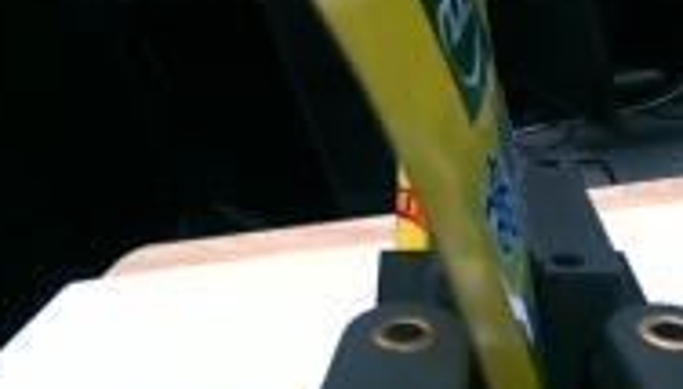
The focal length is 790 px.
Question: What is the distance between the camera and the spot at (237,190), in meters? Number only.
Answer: 1.608

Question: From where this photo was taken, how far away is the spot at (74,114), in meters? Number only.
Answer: 1.429

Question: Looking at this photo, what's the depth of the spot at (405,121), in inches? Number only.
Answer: 2.5

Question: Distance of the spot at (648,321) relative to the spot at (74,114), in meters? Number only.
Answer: 1.451

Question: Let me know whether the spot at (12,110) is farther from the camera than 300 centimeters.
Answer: no

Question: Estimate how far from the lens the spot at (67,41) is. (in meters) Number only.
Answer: 1.427

